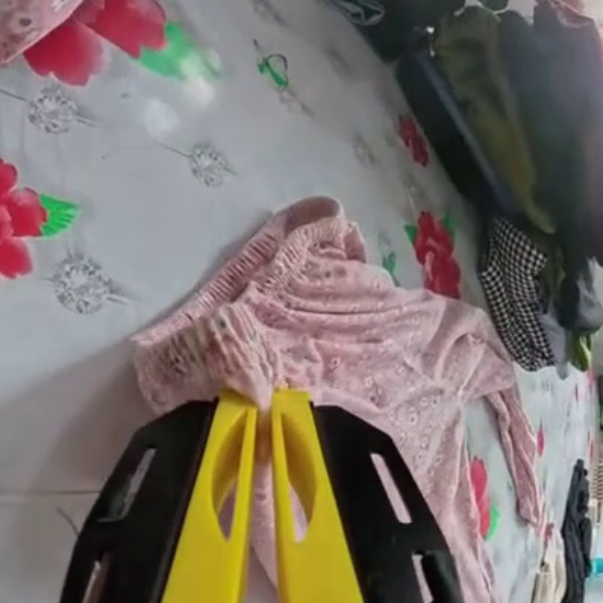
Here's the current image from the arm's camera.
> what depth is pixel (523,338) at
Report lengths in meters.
Maybe 0.722 meters.
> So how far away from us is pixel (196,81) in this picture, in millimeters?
Depth: 312 millimeters.
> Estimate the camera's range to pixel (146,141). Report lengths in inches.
It's 10.6 inches away.
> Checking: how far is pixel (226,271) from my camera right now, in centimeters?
Maybe 29.0 centimeters.
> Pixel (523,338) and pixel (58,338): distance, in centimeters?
They're about 74.6 centimeters apart.
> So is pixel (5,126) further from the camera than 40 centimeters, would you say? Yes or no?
No
